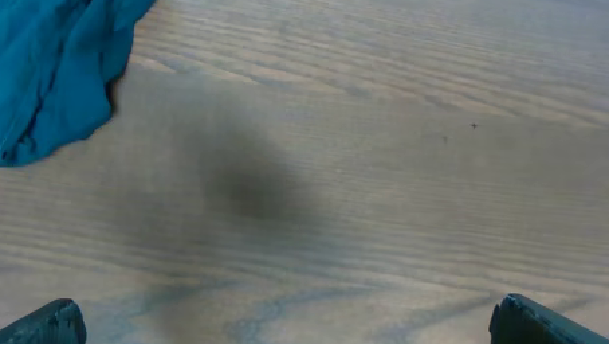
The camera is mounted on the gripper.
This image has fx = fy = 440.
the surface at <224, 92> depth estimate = 38.6cm
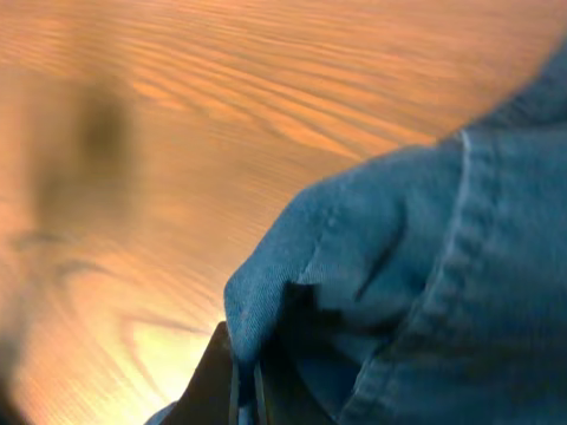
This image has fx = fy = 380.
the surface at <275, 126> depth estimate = 34.9cm
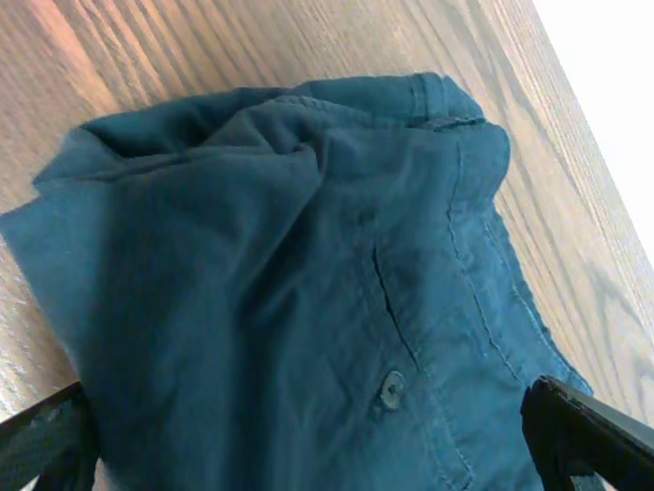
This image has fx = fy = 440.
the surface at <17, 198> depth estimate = 14.6cm
